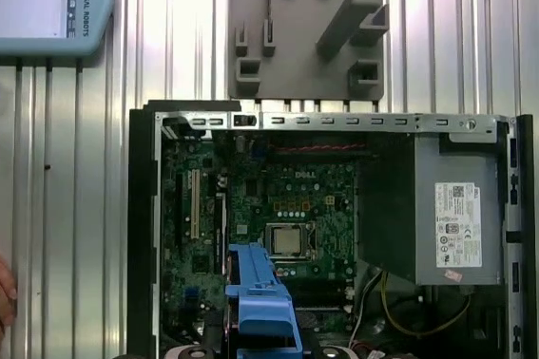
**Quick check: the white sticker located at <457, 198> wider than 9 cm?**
No

